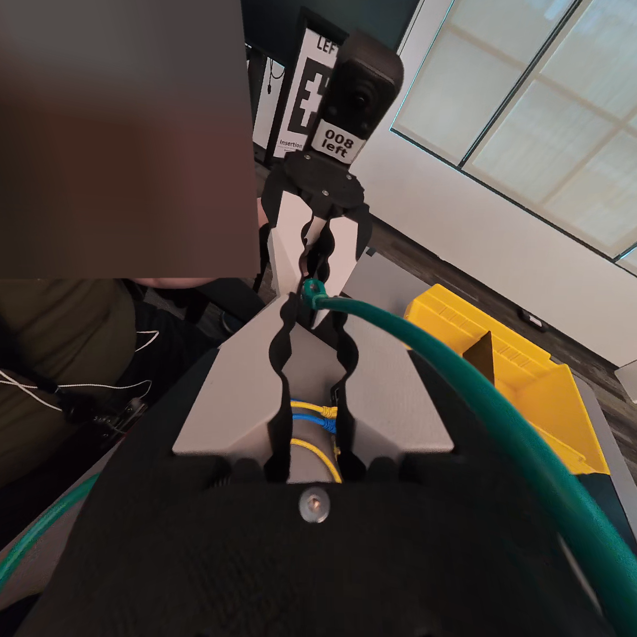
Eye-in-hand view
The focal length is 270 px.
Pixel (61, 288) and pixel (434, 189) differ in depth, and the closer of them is pixel (61, 288).
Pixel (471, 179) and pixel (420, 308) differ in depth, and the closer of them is pixel (420, 308).
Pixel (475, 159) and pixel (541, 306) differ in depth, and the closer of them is pixel (475, 159).
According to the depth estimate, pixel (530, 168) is 220 centimetres from the camera.
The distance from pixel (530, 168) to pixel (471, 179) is 43 centimetres.
